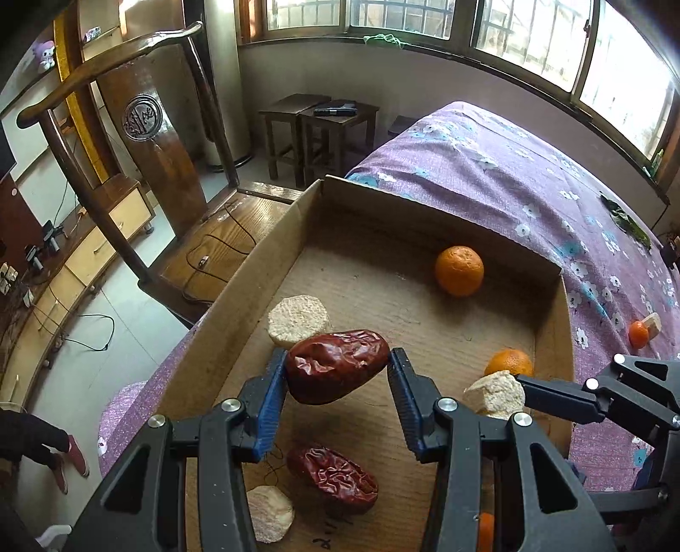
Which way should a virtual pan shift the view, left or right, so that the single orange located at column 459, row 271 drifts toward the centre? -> Right.
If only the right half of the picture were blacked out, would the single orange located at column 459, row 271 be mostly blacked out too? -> Yes.
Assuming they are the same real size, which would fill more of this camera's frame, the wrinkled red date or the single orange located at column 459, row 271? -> The wrinkled red date.
